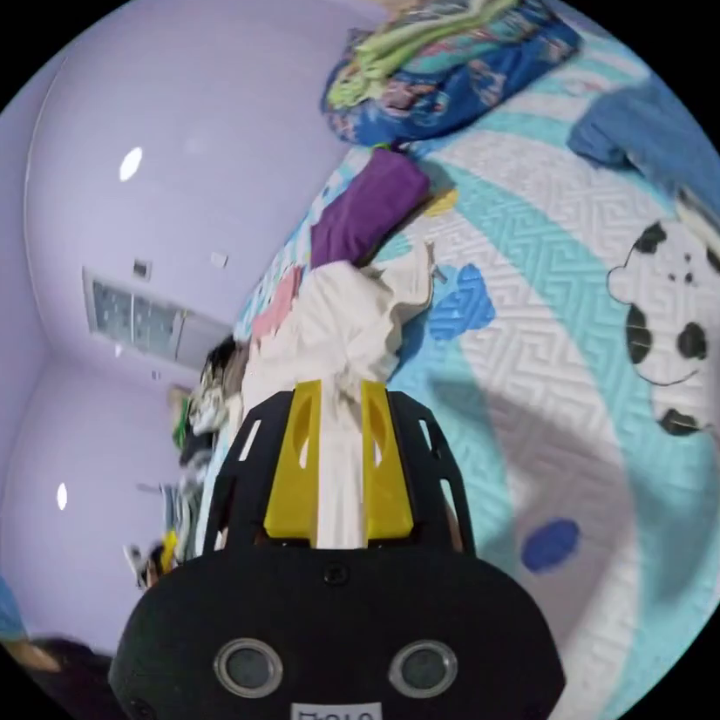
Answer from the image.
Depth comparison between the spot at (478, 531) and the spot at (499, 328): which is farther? the spot at (499, 328)
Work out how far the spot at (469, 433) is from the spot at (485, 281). 141 mm
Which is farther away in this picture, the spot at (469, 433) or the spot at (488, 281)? the spot at (488, 281)
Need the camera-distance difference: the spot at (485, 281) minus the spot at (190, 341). -1538 mm
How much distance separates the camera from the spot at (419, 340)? 255 mm
